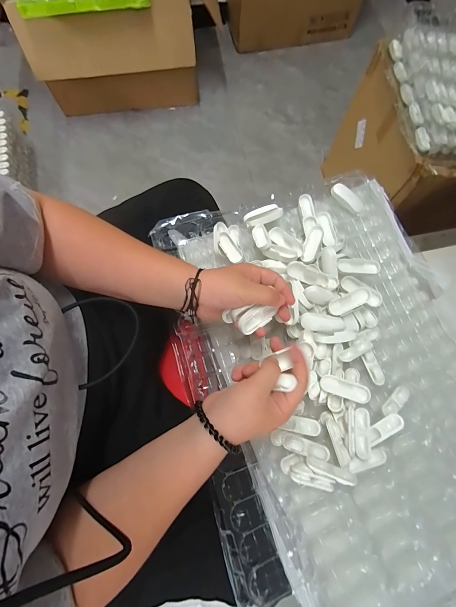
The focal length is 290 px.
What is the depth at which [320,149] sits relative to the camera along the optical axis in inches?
49.60

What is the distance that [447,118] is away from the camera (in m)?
0.652

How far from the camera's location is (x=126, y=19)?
39.83 inches

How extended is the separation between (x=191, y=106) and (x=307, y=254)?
132.4cm

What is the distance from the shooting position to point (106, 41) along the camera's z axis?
105.8 cm

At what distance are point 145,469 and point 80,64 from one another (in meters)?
1.439

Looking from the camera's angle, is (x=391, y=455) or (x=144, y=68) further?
(x=144, y=68)

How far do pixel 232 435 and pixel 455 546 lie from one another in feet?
1.085

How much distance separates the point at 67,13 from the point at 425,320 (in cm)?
140.1

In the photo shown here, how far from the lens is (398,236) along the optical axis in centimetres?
48.4

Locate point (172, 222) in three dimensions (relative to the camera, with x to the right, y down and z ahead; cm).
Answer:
(-9.4, -13.8, 48.4)

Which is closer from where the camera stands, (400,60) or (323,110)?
(400,60)

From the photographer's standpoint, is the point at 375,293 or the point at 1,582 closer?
the point at 1,582

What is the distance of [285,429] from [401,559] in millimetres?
200

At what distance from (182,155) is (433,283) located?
126.1 centimetres

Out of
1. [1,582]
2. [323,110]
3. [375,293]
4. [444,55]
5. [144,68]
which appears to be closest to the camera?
[1,582]

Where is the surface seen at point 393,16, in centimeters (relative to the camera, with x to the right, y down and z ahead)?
(85.2, -148.1, 147.0)

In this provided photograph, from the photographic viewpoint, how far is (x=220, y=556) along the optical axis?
1.231 ft

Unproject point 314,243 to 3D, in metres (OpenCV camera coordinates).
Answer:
(0.142, -0.098, 0.466)

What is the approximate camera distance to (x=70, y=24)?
999mm

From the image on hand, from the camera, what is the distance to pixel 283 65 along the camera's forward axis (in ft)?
4.990

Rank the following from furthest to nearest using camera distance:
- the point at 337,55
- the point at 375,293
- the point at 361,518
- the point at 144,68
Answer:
1. the point at 337,55
2. the point at 144,68
3. the point at 375,293
4. the point at 361,518

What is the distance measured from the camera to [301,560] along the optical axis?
33.5 cm
